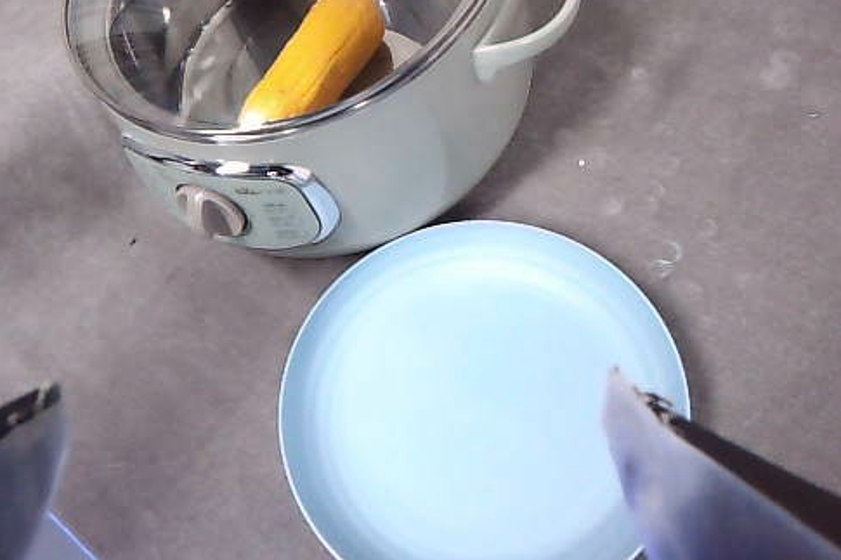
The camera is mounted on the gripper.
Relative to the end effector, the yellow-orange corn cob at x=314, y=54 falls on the left.
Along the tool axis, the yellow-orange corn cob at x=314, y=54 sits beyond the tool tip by 334 millimeters.
